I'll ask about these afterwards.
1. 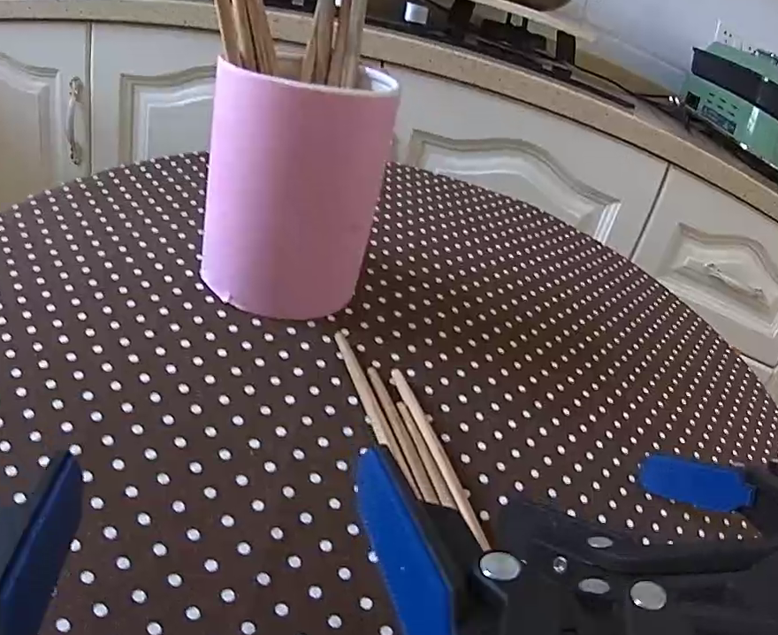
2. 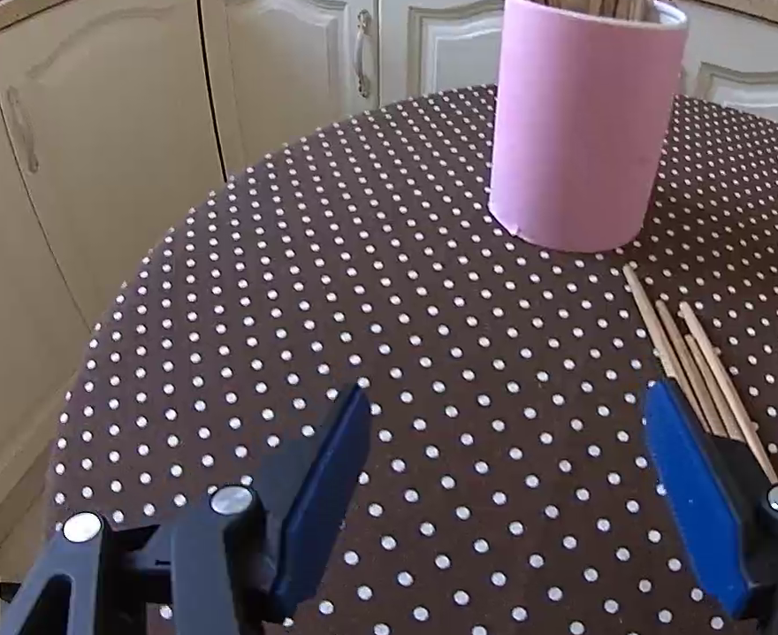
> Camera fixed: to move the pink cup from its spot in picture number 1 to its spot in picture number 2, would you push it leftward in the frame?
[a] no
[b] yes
a
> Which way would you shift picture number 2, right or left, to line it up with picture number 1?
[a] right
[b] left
b
